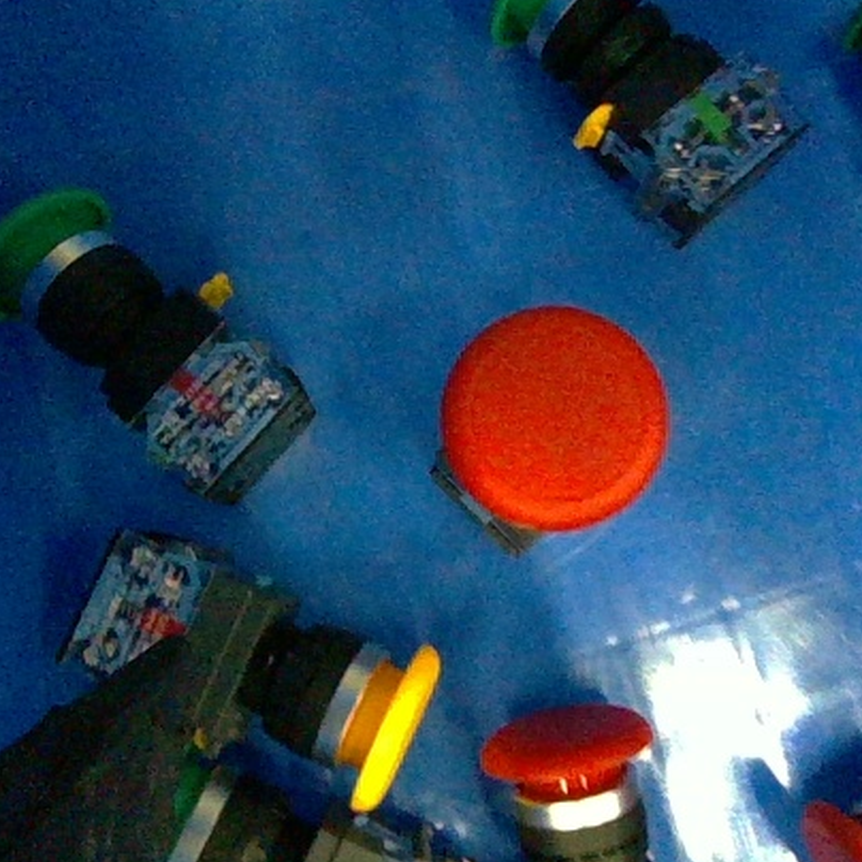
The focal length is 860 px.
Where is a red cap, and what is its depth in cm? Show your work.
Pixel: (553, 404)
Edges: (475, 339), (633, 498)
Apparent size = √((633 - 475)² + (498 - 339)²) = 224 px
True size ≈ 3.6 cm
Distance = focal length · true size / apparent size = 860 · 3.6 / 224 = 13.8 cm
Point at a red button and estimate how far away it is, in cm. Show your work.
Pixel: (562, 752)
Edges: (483, 765), (652, 741)
Apparent size = √((652 - 483)² + (765 - 741)²) = 171 px
True size ≈ 3.5 cm
Distance = focal length · true size / apparent size = 860 · 3.5 / 171 = 17.6 cm
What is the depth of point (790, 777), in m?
0.199
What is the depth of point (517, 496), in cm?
13.6
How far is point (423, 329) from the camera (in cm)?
21.6
